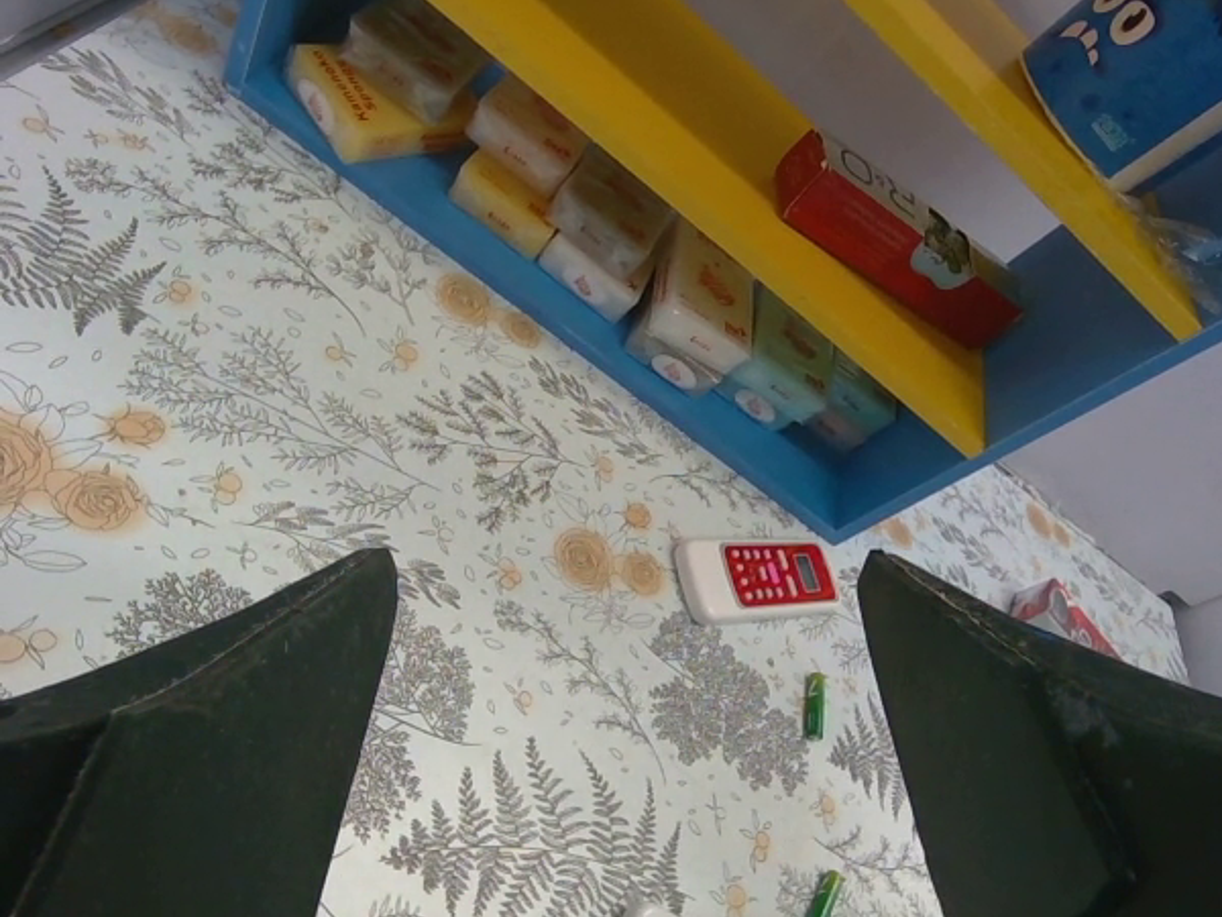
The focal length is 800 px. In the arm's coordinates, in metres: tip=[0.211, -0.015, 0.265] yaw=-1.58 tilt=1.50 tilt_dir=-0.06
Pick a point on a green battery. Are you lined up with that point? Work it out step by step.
Green battery: pixel (829, 887)
Going straight down, the gripper lands at: (266, 809)
Offset right in the picture ≈ 0.306 m
Offset up in the picture ≈ -0.003 m
Picture right, in the arm's axes = (cos(yaw), sin(yaw)) = (cos(-1.58), sin(-1.58)) = (-0.009, -1.000)
Picture up, in the arm's axes = (-sin(yaw), cos(yaw)) = (1.000, -0.009)
Move = offset right × picture right + offset up × picture up = 0.306 × (-0.009, -1.000) + (-0.003) × (1.000, -0.009) = (-0.006, -0.306) m
New position = tip + move = (0.211, -0.015) + (-0.006, -0.306) = (0.205, -0.321) m
Length of the move = √((-0.006)² + (-0.306)²) = 0.306 m
Lined up (within 0.02 m)? 0.306 ≥ 0.02, so no
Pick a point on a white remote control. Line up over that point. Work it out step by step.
White remote control: pixel (736, 579)
Going straight down, the gripper lands at: (266, 809)
Offset right in the picture ≈ 0.238 m
Offset up in the picture ≈ 0.166 m
Picture right, in the arm's axes = (cos(yaw), sin(yaw)) = (cos(-1.58), sin(-1.58)) = (-0.009, -1.000)
Picture up, in the arm's axes = (-sin(yaw), cos(yaw)) = (1.000, -0.009)
Move = offset right × picture right + offset up × picture up = 0.238 × (-0.009, -1.000) + 0.166 × (1.000, -0.009) = (0.164, -0.239) m
New position = tip + move = (0.211, -0.015) + (0.164, -0.239) = (0.375, -0.254) m
Length of the move = √(0.164² + (-0.239)²) = 0.290 m
Already lined up (within 0.02 m)? 0.290 ≥ 0.02, so no
